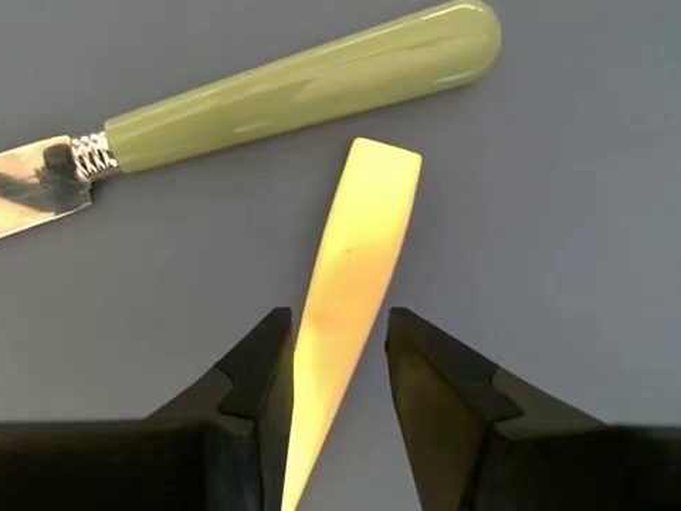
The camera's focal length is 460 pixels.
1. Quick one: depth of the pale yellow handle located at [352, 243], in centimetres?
Somewhere near 12 centimetres.
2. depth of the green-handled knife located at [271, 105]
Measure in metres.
It's roughly 0.11 metres from the lens.
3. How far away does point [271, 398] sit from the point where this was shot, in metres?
Roughly 0.06 metres from the viewpoint.
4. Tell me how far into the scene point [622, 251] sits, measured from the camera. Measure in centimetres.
14 centimetres.
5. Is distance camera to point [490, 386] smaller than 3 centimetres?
no
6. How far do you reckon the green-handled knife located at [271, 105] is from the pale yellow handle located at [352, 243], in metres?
I'd say 0.04 metres.
